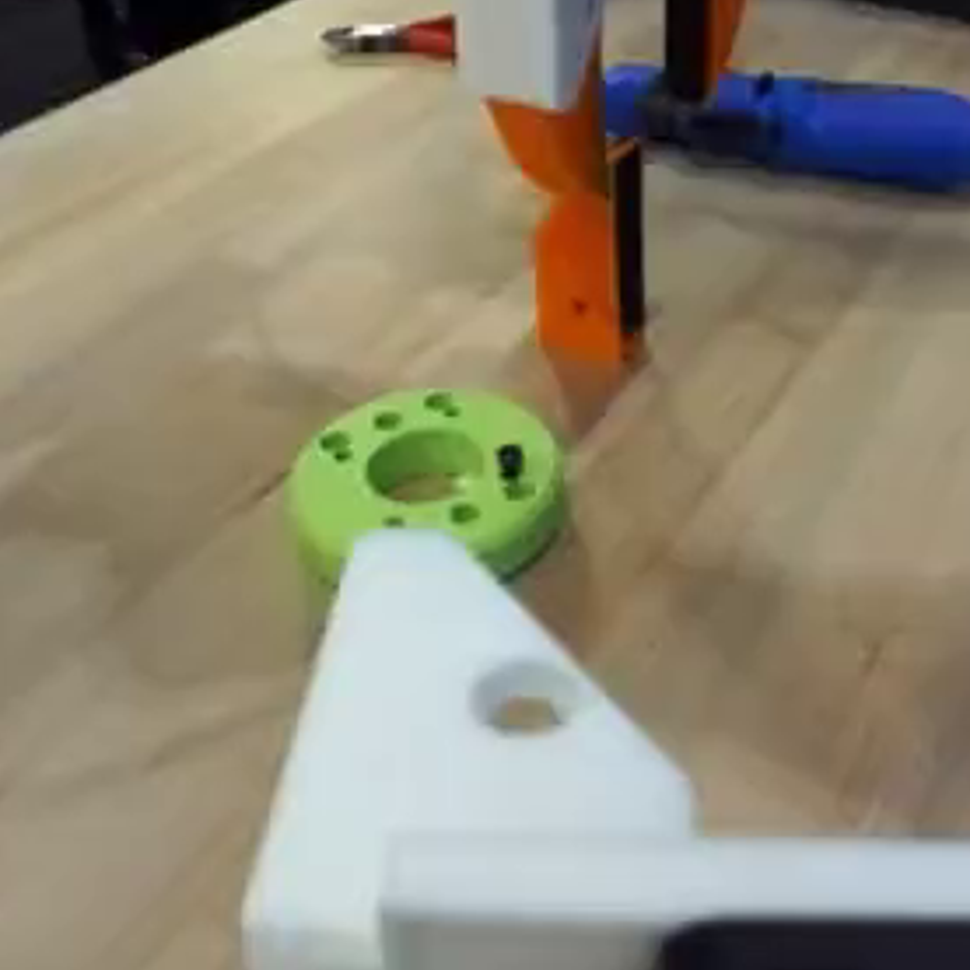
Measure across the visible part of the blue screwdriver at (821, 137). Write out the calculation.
Real span ~ 4.3 cm
Endpoints: (817, 173), (828, 82)
Span in the image = sqrt((828 - 817)**2 + (173 - 82)**2) = 92 px
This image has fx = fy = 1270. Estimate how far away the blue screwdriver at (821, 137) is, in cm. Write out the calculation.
Depth = focal length * real span / span in the image = 1270 * 4.3 / 92 = 59.4 cm
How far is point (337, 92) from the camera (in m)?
0.716
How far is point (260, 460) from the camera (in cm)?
45.3
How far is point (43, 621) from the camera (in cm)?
39.1
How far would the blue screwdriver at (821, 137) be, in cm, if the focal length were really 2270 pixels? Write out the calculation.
Depth = focal length * real span / span in the image = 2270 * 4.3 / 92 = 106.1 cm
